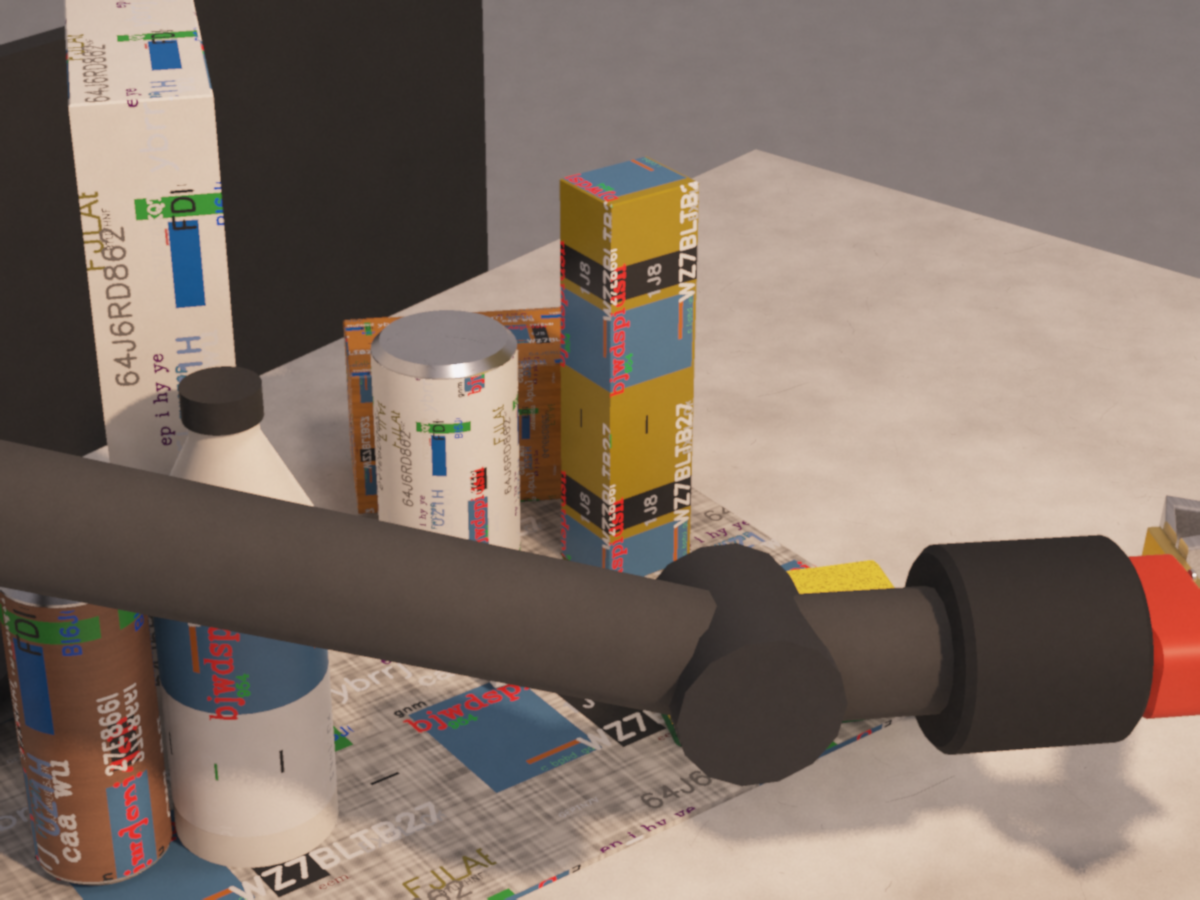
the can seen at 448,425 depth from viewpoint: 1.001 m
the bottle seen at 241,684 z distance from camera: 0.838 m
measured depth of the box seen at 627,364: 1.007 m
lens-to-spot at 152,447 distance: 0.863 m
depth at the spot at 54,672: 0.817 m
